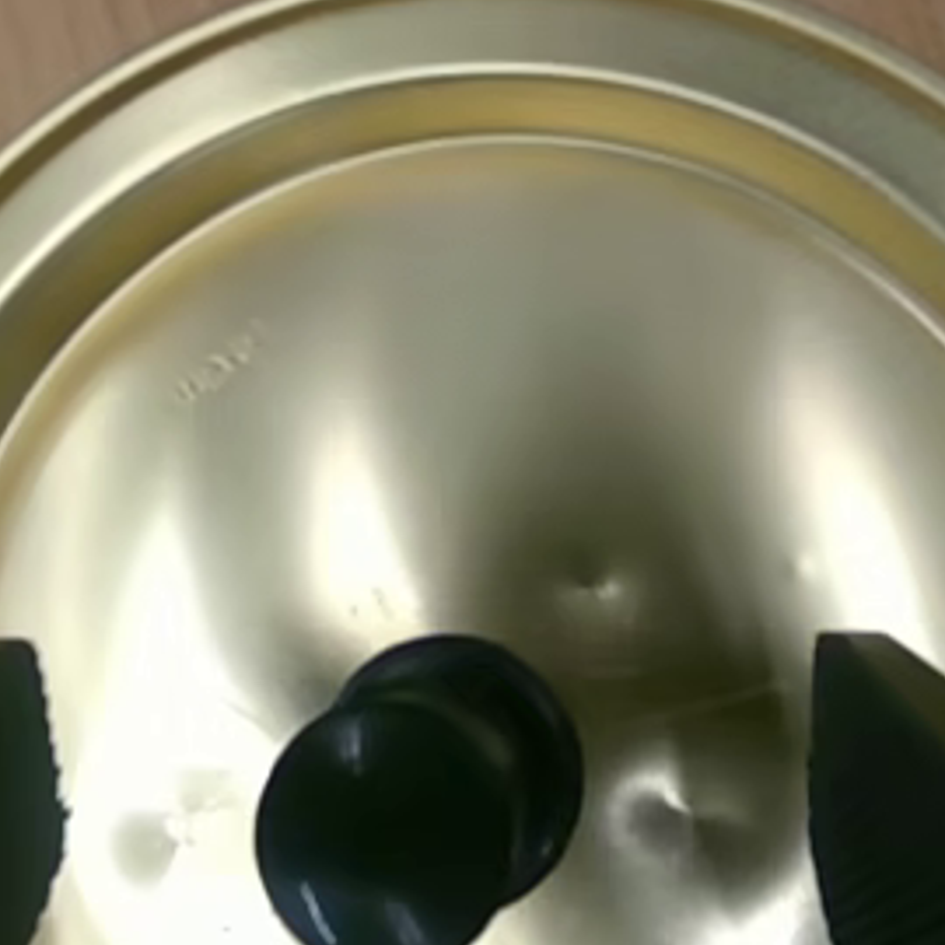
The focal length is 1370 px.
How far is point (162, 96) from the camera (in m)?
0.149
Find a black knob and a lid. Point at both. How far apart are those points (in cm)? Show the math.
Black knob: at (425, 799), depth ~ 11.4 cm
Lid: at (589, 316), depth ~ 15.2 cm
Difference across the image ~ 4.4 cm
Depth difference = 15.2 - 11.4 = 3.8 cm
Straight-line distance = sqrt(difference across the image**2 + depth difference**2) = sqrt(4.4**2 + 3.8**2) = 5.8 cm
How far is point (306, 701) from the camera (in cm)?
15.1
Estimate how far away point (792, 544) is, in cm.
14.7
